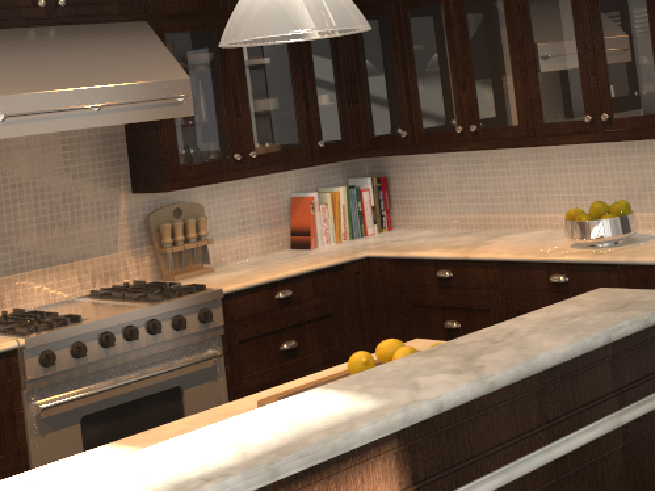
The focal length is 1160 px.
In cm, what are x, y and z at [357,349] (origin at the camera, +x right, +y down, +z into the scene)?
(15, 49, 574)

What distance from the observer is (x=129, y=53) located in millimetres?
5062

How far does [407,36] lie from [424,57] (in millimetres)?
152

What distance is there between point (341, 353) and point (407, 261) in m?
0.54

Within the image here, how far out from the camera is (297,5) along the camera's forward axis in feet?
7.36

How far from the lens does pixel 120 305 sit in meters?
5.12

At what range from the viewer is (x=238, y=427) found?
225 cm

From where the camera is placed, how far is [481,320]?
5289mm

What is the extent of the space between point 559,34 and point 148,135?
1.94 m

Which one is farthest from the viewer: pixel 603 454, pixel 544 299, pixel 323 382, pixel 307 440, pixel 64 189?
pixel 64 189

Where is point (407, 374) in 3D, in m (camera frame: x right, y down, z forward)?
(0.17, 0.26, 2.45)

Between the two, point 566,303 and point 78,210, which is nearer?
point 566,303

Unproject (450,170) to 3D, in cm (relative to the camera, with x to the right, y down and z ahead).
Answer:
(65, -39, 608)

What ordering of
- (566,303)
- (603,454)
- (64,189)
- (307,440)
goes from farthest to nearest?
(64,189) → (566,303) → (603,454) → (307,440)

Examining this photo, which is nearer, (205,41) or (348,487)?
(348,487)

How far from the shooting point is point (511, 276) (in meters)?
5.08

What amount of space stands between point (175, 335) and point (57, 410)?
560 millimetres

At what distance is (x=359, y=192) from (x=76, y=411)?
6.90 ft

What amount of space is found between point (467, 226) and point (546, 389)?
361 centimetres

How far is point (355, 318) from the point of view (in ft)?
18.8

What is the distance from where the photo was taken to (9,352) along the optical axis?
182 inches

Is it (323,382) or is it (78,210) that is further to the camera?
(78,210)

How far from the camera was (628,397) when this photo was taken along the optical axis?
265cm
